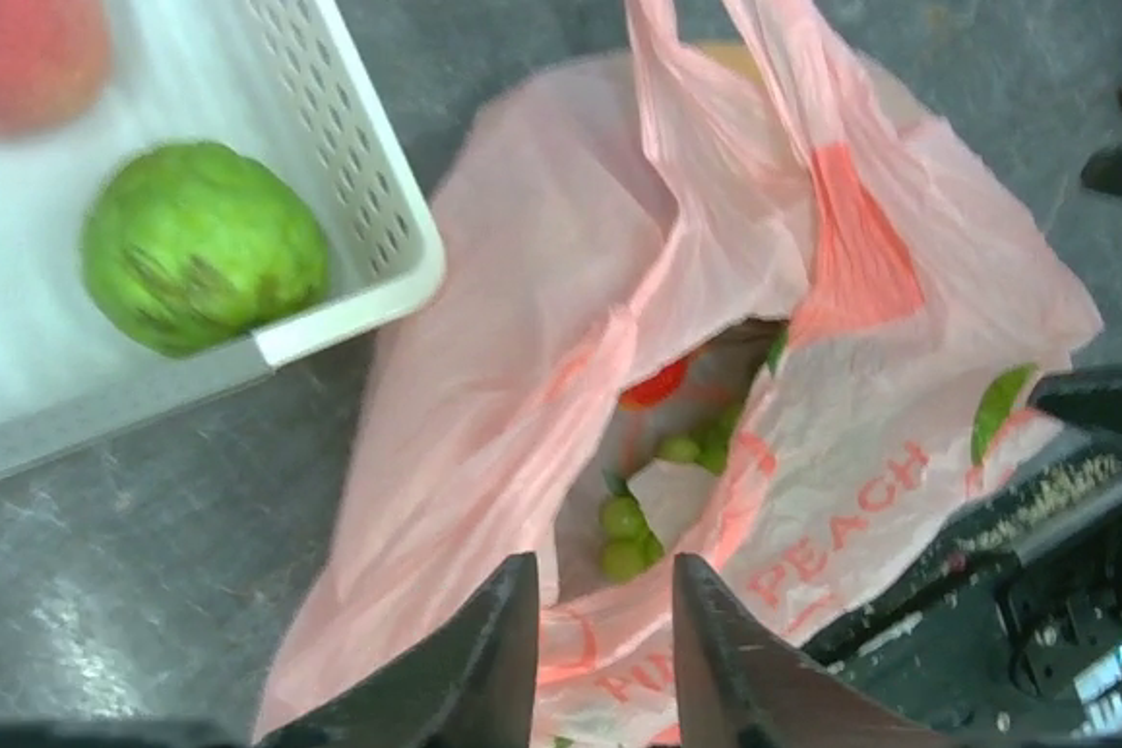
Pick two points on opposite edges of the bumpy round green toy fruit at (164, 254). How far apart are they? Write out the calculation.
True size ≈ 6.9 cm
Endpoints: (85, 287), (301, 199)
Apparent size = √((301 - 85)² + (287 - 199)²) = 233 px
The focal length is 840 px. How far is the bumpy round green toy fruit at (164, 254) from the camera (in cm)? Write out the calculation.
Distance from the camera = focal length · true size / apparent size = 840 · 6.9 / 233 = 24.9 cm
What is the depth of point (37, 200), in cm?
29.1
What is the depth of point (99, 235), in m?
0.247
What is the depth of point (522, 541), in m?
0.253
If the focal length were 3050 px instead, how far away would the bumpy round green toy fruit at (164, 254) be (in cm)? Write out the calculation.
Distance from the camera = focal length · true size / apparent size = 3050 · 6.9 / 233 = 90.3 cm
